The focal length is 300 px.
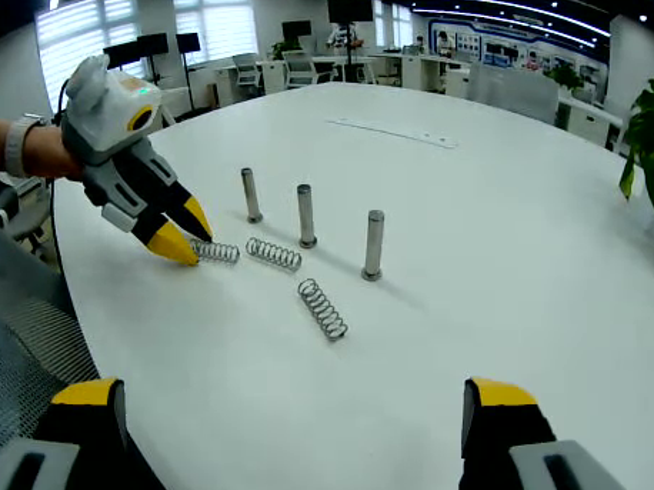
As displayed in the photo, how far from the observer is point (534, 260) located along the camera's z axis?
9.98 inches

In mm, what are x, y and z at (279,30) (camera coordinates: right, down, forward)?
(-783, -4001, 4540)

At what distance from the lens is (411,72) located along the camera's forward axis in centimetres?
449.4

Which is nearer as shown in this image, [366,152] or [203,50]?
[366,152]

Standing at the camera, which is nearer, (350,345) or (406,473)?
(406,473)

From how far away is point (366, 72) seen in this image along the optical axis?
366.6 cm

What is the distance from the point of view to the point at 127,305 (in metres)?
0.222

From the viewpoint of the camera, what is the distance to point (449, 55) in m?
5.371

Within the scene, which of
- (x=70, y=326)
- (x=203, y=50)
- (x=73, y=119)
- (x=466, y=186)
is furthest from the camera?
(x=203, y=50)

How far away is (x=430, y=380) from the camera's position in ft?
0.560

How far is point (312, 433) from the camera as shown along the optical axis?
147 millimetres

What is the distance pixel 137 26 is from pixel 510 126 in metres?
4.678

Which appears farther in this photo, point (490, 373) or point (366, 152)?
point (366, 152)

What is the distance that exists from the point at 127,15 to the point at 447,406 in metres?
4.962

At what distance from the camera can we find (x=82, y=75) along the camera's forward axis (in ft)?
0.450

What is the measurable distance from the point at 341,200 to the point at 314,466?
27.8 centimetres

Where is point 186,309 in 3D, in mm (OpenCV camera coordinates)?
(-113, 53, 221)

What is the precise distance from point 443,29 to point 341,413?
26.226 ft

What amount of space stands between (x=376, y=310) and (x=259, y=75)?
4232 mm

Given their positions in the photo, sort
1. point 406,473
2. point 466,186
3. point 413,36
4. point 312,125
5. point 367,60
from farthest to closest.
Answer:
point 413,36
point 367,60
point 312,125
point 466,186
point 406,473

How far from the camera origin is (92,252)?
283mm

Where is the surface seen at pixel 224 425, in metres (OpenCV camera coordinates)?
(-0.058, 0.107, 0.148)

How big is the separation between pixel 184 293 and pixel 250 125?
21.16 inches
